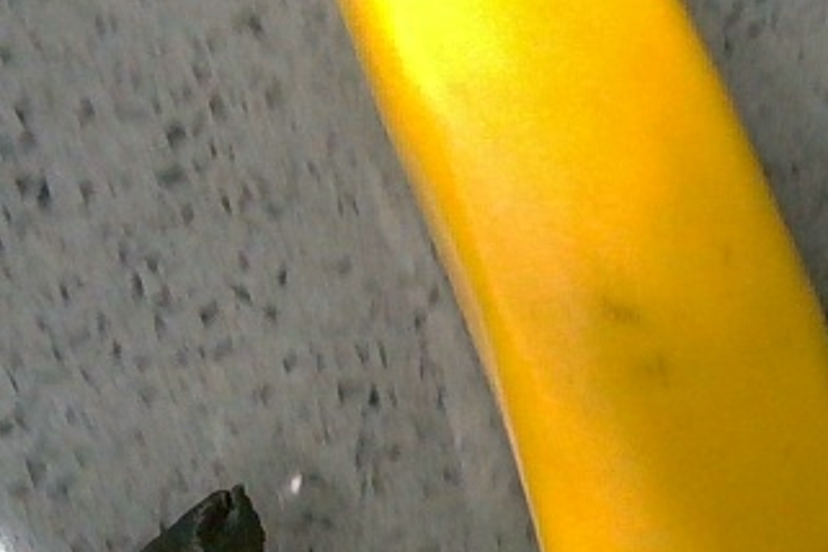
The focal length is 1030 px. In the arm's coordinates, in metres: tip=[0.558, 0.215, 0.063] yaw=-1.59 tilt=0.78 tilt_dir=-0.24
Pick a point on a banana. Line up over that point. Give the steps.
Banana: at (612, 370)
Where the gripper would land: (641, 508)
Gap right in the image ≈ -0.007 m
Gap up in the image ≈ 0.012 m
Image right, in the arm's axes = (cos(yaw), sin(yaw)) = (cos(-1.59), sin(-1.59)) = (-0.019, -1.000)
Image up, in the arm's axes = (-sin(yaw), cos(yaw)) = (1.000, -0.019)
Move = gap right × image right + gap up × image up = -0.007 × (-0.019, -1.000) + 0.012 × (1.000, -0.019) = (0.012, 0.007) m
Target = tip + move = (0.558, 0.215) + (0.012, 0.007) = (0.570, 0.222) m
Length of the move = √(0.012² + 0.007²) = 0.014 m
Lined up to begin with (within 0.02 m)? 0.014 < 0.02, so yes
